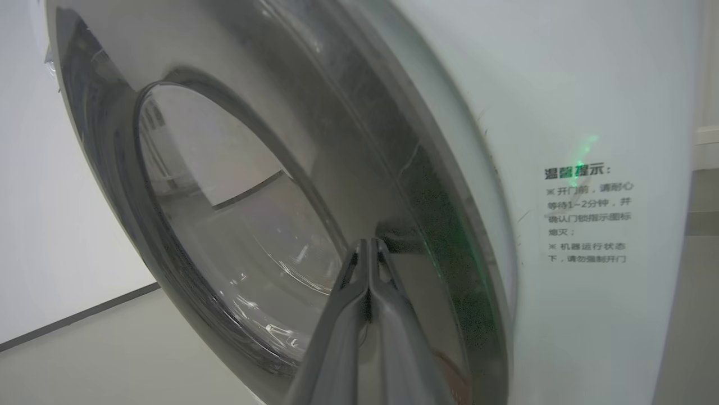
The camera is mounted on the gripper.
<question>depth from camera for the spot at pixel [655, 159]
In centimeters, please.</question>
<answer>11.0 cm</answer>
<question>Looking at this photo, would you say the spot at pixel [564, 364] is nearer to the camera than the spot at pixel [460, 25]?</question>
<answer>no</answer>
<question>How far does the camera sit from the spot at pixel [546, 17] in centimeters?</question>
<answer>10.4 cm</answer>
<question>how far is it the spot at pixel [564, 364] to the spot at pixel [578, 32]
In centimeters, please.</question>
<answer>20.3 cm</answer>
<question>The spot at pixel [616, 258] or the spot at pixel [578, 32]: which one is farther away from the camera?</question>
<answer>the spot at pixel [616, 258]</answer>
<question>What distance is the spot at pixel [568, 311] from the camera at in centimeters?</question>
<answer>16.7 cm</answer>
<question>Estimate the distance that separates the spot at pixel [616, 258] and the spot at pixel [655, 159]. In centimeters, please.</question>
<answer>5.2 cm</answer>
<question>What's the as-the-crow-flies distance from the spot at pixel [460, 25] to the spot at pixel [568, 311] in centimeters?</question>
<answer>17.4 cm</answer>
